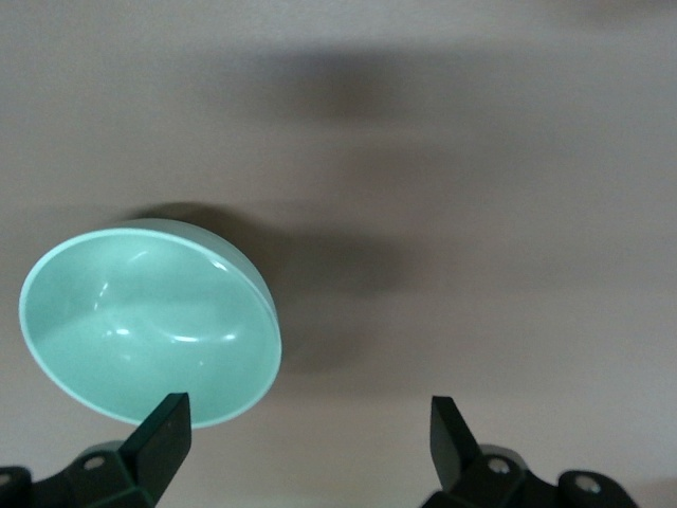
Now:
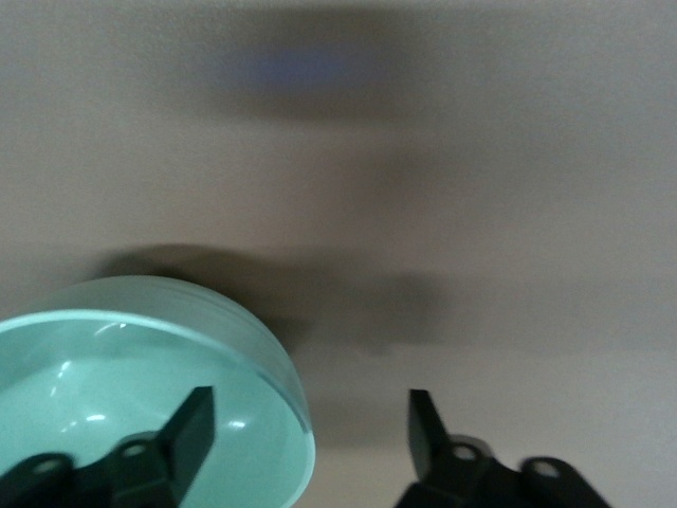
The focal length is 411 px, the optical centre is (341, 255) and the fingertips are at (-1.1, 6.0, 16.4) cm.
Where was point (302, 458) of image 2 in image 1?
[273, 361]
